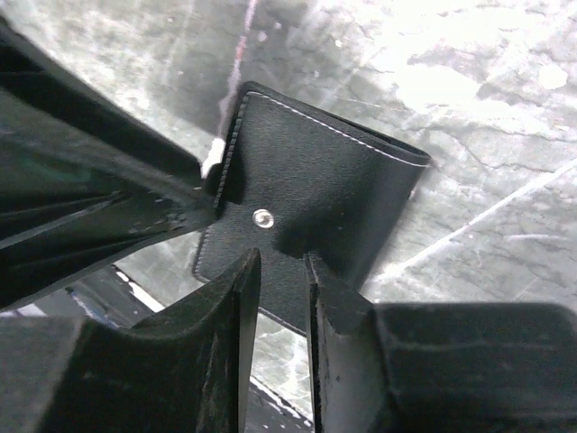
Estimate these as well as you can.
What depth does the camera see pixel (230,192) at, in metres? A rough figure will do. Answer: About 0.15 metres.
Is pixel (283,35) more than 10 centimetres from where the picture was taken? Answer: Yes.
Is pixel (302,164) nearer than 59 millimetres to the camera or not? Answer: No.
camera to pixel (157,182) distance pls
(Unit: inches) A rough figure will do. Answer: About 5 inches.
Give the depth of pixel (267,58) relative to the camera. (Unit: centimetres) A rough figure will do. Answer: About 16 centimetres.
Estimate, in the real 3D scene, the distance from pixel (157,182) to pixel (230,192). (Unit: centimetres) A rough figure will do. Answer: About 4 centimetres.
